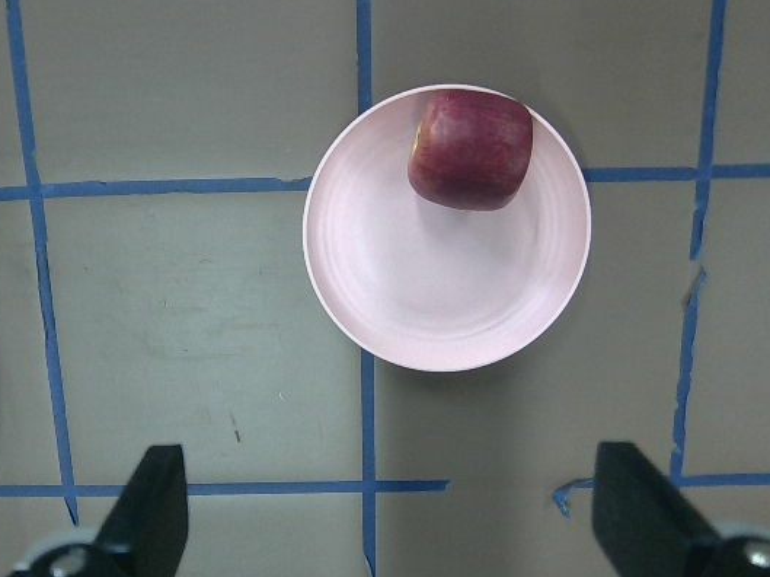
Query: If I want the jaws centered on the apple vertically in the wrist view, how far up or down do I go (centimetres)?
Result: 7.3 centimeters up
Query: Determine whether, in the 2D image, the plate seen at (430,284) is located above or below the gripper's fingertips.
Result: above
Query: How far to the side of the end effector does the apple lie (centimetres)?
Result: 6.1 centimeters to the right
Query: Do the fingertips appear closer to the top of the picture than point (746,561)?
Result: yes
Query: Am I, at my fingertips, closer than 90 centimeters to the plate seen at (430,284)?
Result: yes
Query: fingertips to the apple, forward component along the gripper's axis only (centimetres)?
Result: 26.5 centimeters
